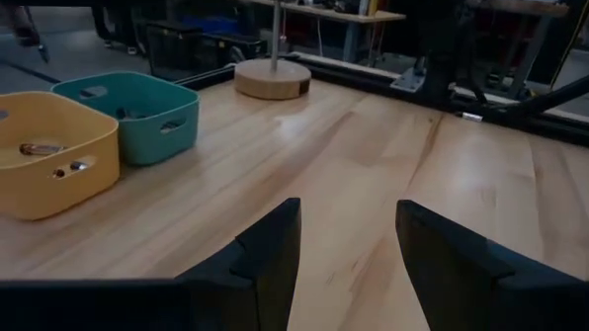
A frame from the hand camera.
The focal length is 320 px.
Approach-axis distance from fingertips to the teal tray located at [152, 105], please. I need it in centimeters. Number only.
32.3

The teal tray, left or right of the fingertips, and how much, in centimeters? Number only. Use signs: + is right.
-23.1

